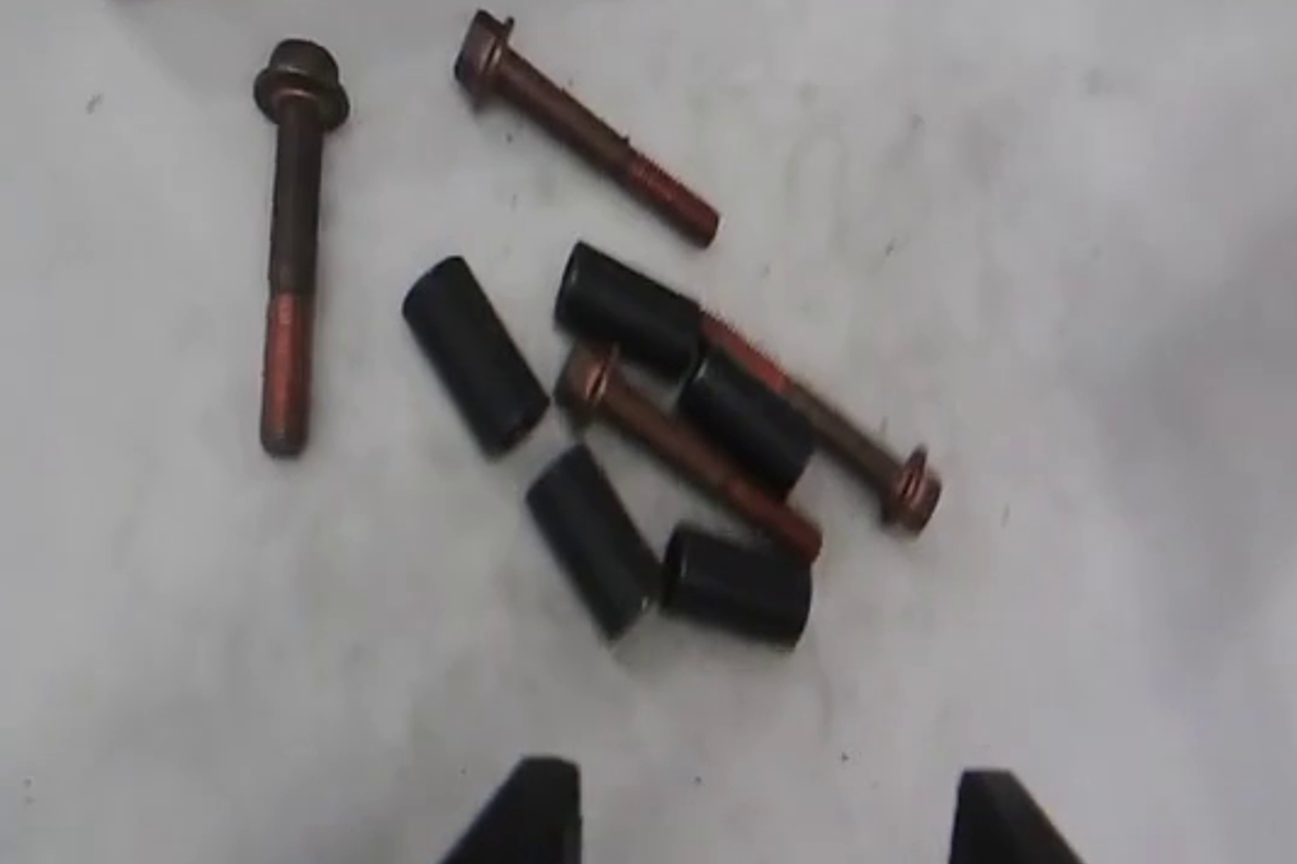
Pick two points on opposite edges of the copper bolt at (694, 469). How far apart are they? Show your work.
Physical span ~ 5.6 cm
Edge pixels: (568, 362), (791, 551)
Apparent span = sqrt((791 - 568)**2 + (551 - 362)**2) = 292 px
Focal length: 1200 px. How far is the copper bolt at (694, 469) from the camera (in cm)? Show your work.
Distance from the camera = focal length * physical span / apparent span = 1200 * 5.6 / 292 = 23.0 cm
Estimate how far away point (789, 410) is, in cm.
23.4
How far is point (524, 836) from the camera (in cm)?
10.0
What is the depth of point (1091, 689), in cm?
26.4
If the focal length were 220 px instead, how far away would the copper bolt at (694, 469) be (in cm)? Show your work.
Distance from the camera = focal length * physical span / apparent span = 220 * 5.6 / 292 = 4.2 cm
